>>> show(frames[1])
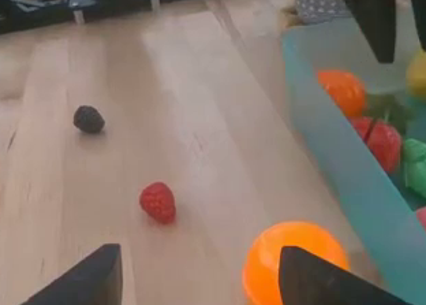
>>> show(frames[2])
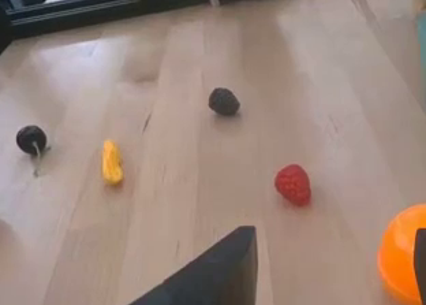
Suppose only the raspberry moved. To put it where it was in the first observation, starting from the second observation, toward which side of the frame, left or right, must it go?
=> left
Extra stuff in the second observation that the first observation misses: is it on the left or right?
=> left
